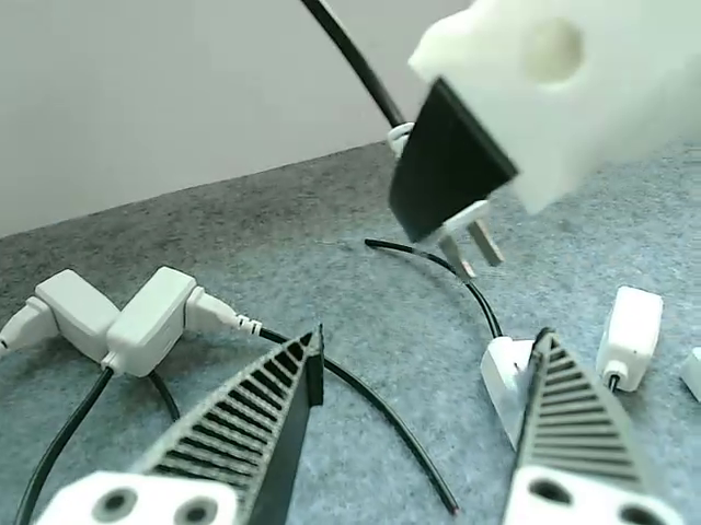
closest between pixel (x=38, y=343) and the plain pale wall at (x=165, y=89) - pixel (x=38, y=343)
closest between pixel (x=213, y=56) and pixel (x=602, y=338) - pixel (x=602, y=338)
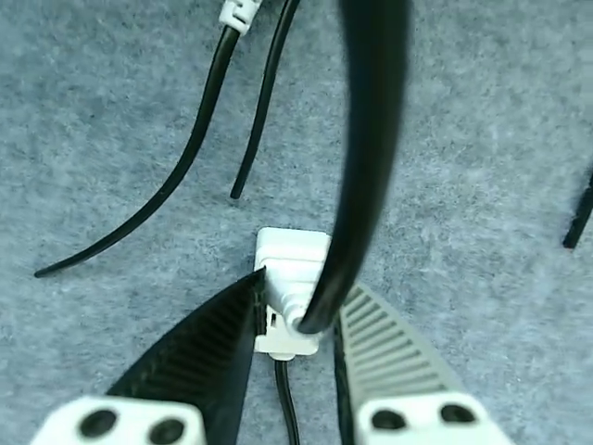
closest between pixel (x=98, y=23) and pixel (x=119, y=265) - pixel (x=98, y=23)
